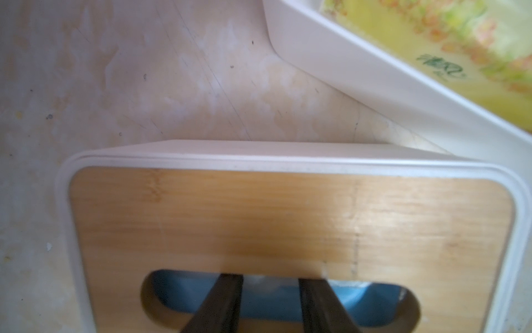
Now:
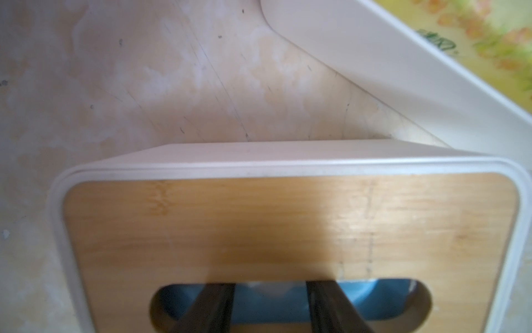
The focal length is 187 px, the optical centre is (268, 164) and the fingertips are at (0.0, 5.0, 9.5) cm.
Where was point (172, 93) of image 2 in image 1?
[189, 119]
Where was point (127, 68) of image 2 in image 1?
[150, 99]
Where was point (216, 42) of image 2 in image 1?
[229, 71]
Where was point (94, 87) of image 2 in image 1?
[122, 117]
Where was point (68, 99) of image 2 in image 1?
[100, 128]
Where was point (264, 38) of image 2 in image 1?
[273, 65]
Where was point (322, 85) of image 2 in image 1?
[329, 106]
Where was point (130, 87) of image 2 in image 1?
[152, 115]
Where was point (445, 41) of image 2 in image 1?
[451, 65]
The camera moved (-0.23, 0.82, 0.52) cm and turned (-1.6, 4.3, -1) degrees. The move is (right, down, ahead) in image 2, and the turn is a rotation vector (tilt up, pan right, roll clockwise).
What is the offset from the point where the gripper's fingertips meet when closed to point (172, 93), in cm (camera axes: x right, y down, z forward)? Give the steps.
Match in image 1: (189, 119)
Lens distortion: small
Corrected for the turn = (189, 119) rotated by (1.6, -4.3, 1) degrees = (172, 110)
Parallax in y = 110 - 93 = 17 px
Pixels from centre = 110 - 164 = -54 px
Depth = (focal length * move down - pixels from centre * move ahead) / parallax = (187 * 0.82 - (-54) * 0.52) / 17 = (153.34 - (-28.08)) / 17 = 181.42 / 17 = 10.7 cm
Right of the camera: about -5.6 cm
Down from the camera: about -3.8 cm
From the fingertips = (right, down, depth) - fingertips = (-5.6, -3.8, 10.7) - (0.0, 5.0, 9.5) = (-5.6, -8.8, 1.2) cm
Is that point where the fingertips would close? no
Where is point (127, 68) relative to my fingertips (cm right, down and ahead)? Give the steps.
Match in image 1: (150, 99)
Lens distortion: small
Corrected for the turn = (150, 99) rotated by (1.6, -4.3, 1) degrees = (129, 87)
Parallax in y = 87 - 68 = 19 px
Pixels from centre = 87 - 164 = -77 px
Depth = (focal length * move down - pixels from centre * move ahead) / parallax = (187 * 0.82 - (-77) * 0.52) / 19 = (153.34 - (-40.04)) / 19 = 193.38 / 19 = 10.2 cm
Right of the camera: about -7.7 cm
Down from the camera: about -4.9 cm
From the fingertips = (right, down, depth) - fingertips = (-7.7, -4.9, 10.2) - (0.0, 5.0, 9.5) = (-7.7, -9.9, 0.7) cm
Is that point where the fingertips would close? no
